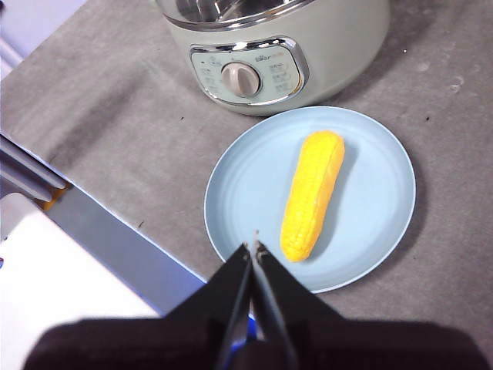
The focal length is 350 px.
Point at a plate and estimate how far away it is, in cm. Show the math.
Location: (370, 208)
Endpoints: (218, 161), (406, 227)
Apparent size = sqrt((406 - 218)**2 + (227 - 161)**2) = 199 px
Actual size ~ 20.0 cm
Distance from the camera = focal length * actual size / apparent size = 350 * 20.0 / 199 = 35.2 cm
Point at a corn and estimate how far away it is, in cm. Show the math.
Location: (320, 158)
Endpoints: (291, 260), (328, 131)
Apparent size = sqrt((328 - 291)**2 + (260 - 131)**2) = 134 px
Actual size ~ 12.9 cm
Distance from the camera = focal length * actual size / apparent size = 350 * 12.9 / 134 = 33.7 cm
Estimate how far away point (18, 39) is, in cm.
123.7
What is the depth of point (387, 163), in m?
0.334
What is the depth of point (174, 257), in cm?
36.4
